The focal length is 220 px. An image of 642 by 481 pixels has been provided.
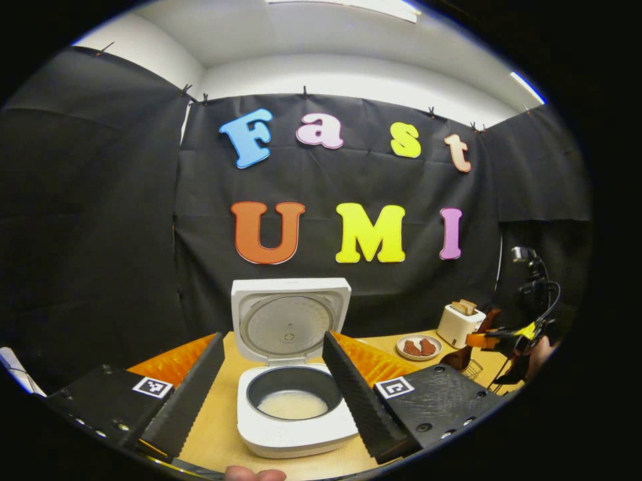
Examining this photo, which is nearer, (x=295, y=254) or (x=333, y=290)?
(x=333, y=290)

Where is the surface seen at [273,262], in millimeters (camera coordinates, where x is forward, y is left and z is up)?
(885, 201, -109)

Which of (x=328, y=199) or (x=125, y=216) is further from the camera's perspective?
(x=328, y=199)

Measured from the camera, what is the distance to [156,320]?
611 millimetres

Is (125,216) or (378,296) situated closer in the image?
(125,216)

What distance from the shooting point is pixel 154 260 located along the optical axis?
2.103ft

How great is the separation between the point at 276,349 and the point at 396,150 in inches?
41.48

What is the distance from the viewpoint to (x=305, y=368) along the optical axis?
400 millimetres

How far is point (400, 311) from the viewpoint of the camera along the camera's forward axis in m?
0.950

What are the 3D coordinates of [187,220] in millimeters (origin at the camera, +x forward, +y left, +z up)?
(795, 575, 102)

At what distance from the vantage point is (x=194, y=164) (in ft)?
2.620

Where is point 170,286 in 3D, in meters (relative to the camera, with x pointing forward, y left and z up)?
(0.719, 0.628, -0.228)

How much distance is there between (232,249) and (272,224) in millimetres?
211

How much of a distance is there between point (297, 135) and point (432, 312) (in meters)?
1.182

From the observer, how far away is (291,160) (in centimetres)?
89.3

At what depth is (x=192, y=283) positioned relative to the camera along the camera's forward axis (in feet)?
2.630

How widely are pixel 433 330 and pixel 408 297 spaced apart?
0.232 metres

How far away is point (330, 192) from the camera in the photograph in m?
0.922

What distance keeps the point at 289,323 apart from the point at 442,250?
0.887 metres

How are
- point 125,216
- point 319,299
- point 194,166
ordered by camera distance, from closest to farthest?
point 319,299 → point 125,216 → point 194,166

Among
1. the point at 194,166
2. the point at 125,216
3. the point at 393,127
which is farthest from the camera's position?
the point at 393,127

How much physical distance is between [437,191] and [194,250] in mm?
1202

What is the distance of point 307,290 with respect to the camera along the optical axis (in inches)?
14.67
